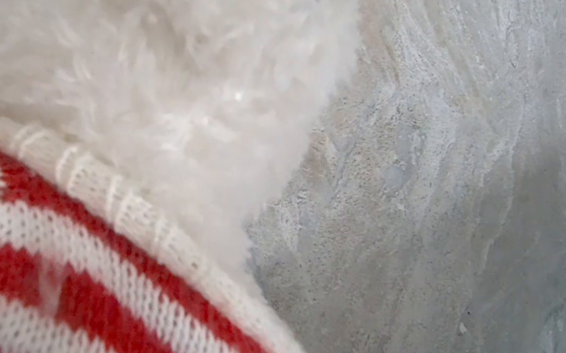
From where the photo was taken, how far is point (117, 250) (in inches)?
3.25

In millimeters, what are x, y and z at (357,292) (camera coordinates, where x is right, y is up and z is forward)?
(33, -54, 254)

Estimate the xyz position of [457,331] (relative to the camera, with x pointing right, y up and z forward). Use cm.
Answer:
(9.3, -8.4, 31.0)

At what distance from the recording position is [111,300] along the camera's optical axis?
0.261 feet

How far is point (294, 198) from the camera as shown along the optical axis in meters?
0.232

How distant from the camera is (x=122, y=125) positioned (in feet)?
0.294

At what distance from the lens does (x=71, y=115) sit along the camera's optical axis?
0.087 m

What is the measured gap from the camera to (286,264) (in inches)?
8.80

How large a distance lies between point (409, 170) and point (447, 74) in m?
0.074

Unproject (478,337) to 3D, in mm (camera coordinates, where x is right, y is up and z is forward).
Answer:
(108, -90, 323)

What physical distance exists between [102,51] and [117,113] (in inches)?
0.46

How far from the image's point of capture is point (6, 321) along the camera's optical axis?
2.66 inches

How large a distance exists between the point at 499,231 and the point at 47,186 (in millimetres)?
327

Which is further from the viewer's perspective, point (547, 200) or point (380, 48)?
point (547, 200)

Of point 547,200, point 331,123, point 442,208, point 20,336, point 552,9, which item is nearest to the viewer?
point 20,336

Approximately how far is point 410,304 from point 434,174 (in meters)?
0.075

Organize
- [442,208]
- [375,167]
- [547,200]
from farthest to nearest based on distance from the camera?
1. [547,200]
2. [442,208]
3. [375,167]

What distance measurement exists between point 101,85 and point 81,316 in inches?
1.63

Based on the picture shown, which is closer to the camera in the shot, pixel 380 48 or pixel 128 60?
pixel 128 60

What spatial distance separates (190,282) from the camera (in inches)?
3.61

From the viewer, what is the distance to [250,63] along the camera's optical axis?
0.320ft

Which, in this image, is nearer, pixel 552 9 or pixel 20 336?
pixel 20 336

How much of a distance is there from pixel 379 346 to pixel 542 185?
8.14 inches
